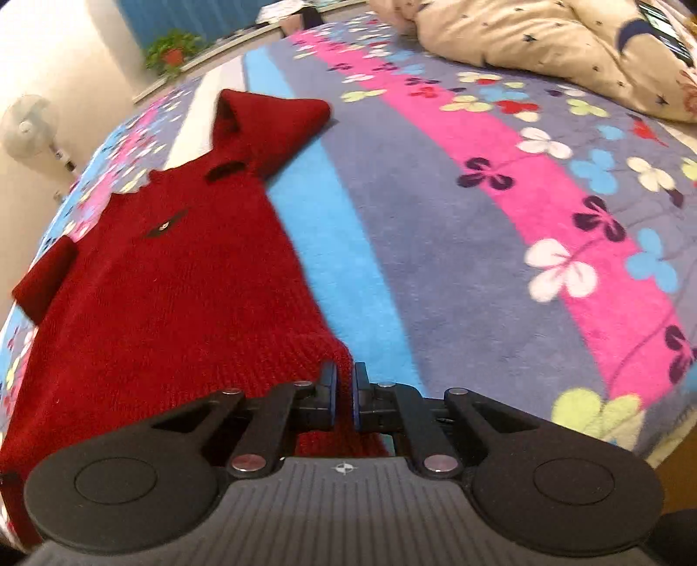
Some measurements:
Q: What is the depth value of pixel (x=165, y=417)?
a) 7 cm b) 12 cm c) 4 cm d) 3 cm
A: a)
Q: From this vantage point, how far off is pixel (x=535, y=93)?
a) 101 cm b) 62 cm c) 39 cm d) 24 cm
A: c)
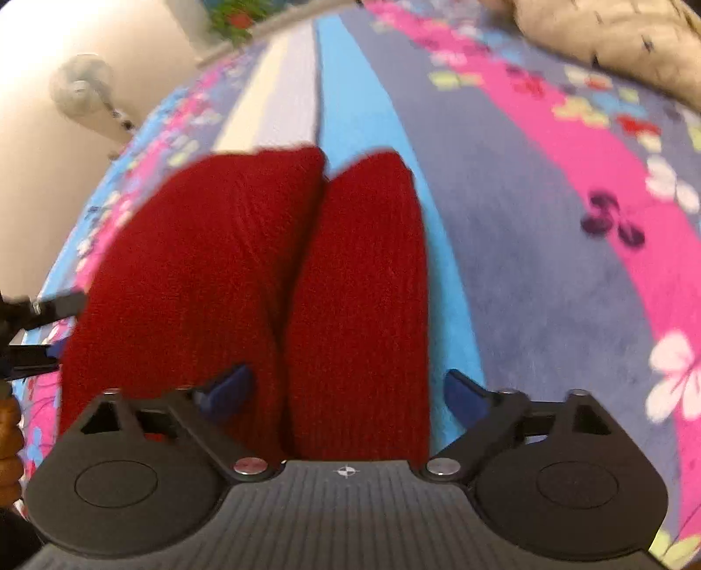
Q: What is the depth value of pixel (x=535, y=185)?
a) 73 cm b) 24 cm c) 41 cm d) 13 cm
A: b)
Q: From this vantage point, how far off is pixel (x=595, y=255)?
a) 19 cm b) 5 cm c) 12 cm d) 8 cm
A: a)
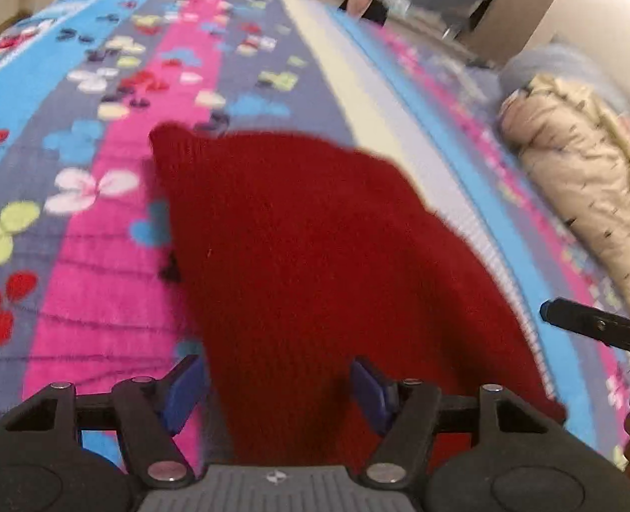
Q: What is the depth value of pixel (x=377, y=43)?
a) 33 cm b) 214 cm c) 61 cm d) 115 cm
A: d)
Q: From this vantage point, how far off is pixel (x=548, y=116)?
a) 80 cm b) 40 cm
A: a)
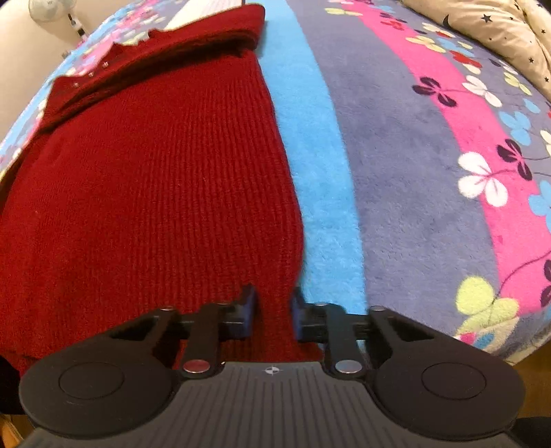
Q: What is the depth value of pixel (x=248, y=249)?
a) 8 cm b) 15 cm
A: b)
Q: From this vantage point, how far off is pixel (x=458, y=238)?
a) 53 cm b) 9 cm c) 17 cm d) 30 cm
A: c)
